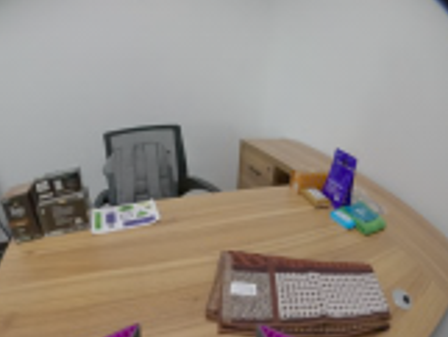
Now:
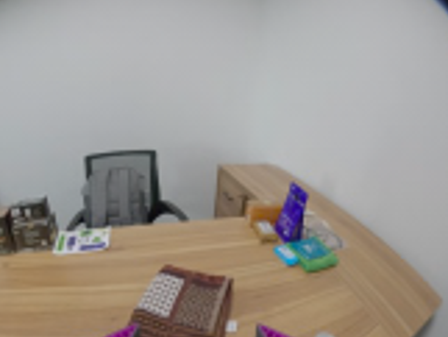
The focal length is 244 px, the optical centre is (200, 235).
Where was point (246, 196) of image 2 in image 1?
[277, 167]
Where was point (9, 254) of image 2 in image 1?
[33, 240]
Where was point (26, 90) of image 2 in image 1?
[30, 73]
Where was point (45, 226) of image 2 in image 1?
[81, 201]
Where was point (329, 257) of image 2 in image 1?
[379, 220]
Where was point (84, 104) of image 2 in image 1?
[95, 83]
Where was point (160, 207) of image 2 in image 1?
[188, 182]
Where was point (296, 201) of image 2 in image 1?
[344, 167]
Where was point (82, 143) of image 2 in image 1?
[93, 124]
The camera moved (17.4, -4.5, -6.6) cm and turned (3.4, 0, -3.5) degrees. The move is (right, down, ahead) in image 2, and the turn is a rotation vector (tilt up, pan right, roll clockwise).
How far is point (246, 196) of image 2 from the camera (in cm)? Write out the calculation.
Match in image 1: (277, 167)
Lens distortion: too large to triangulate
Depth ≈ 126.8 cm
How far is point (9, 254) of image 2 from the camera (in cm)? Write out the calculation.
Match in image 1: (33, 240)
Lens distortion: too large to triangulate
Depth ≈ 62.8 cm
